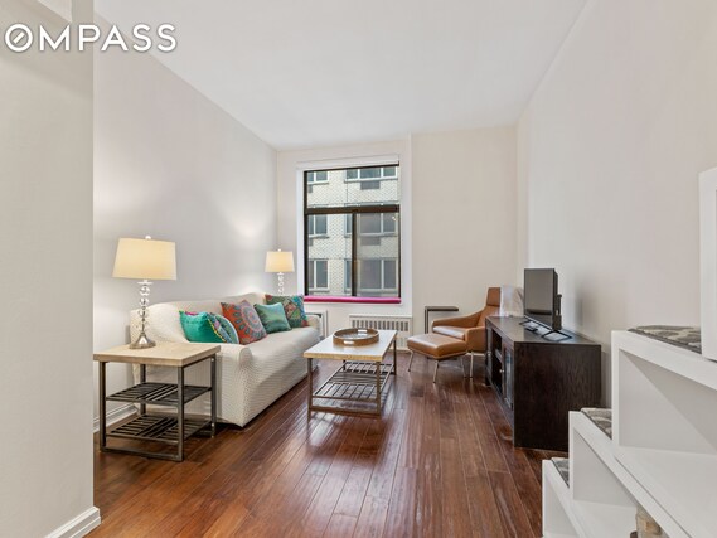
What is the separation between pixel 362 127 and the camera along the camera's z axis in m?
4.42

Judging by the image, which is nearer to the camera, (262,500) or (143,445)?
(262,500)

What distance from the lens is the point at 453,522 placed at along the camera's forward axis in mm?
1553

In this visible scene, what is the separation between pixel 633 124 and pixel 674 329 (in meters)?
1.37

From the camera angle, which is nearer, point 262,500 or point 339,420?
point 262,500

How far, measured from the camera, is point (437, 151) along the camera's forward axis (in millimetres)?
4683

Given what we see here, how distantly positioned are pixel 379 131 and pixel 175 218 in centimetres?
276

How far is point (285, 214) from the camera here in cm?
525

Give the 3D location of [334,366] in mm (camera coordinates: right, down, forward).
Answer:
(-285, 1141, 4074)

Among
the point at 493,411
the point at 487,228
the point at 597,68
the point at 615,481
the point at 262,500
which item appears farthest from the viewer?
the point at 487,228

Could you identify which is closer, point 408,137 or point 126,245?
point 126,245

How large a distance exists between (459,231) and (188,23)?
3.59 meters

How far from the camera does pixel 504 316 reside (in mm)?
3493

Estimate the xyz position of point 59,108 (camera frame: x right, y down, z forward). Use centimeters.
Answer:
(-124, -66, 141)

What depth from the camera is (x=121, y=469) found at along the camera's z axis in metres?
1.95

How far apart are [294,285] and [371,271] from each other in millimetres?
1183

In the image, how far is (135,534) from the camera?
1.46 m

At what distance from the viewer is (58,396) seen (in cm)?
140

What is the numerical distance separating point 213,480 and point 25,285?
1300 mm

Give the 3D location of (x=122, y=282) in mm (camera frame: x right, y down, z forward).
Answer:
(-1785, 104, 2591)

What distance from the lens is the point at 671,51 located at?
4.99ft

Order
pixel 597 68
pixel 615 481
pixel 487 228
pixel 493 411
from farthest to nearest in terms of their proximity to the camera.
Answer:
pixel 487 228, pixel 493 411, pixel 597 68, pixel 615 481

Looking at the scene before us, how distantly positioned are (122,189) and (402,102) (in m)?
2.81
